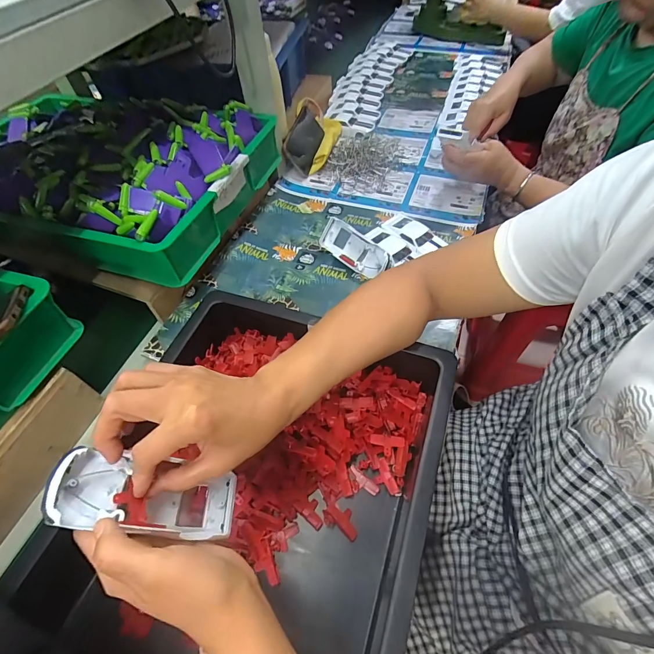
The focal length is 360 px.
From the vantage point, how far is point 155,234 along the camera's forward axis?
46.2 centimetres

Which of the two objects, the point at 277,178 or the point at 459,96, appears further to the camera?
the point at 459,96

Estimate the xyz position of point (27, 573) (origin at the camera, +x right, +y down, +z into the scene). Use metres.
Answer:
(-0.240, 0.197, 0.289)

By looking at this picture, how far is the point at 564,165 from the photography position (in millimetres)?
660

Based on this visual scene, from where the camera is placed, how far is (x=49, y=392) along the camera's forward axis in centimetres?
40.2

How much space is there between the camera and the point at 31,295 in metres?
0.368

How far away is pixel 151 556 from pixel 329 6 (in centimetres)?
165.7

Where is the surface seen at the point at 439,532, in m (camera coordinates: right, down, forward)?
(0.141, 0.256, 0.449)

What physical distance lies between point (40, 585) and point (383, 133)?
94.3 cm

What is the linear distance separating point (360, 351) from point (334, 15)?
1.424 metres

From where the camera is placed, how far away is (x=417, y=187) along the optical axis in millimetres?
717

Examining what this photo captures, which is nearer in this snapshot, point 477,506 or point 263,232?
point 477,506

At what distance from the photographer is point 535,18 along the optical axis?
1047mm

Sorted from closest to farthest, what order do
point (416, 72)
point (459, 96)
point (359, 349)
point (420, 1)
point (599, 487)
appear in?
point (599, 487) → point (359, 349) → point (459, 96) → point (416, 72) → point (420, 1)

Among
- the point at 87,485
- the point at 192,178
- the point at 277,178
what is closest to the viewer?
the point at 87,485

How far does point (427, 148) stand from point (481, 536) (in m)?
0.746

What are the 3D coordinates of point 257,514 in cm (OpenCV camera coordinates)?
(-7.3, 19.7, 37.9)

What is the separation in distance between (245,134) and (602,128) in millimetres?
581

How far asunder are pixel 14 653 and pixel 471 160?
2.540 ft

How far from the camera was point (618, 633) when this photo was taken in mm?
217

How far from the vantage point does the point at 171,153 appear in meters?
0.534

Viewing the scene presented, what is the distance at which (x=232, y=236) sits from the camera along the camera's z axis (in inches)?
25.11

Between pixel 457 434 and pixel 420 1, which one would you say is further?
pixel 420 1
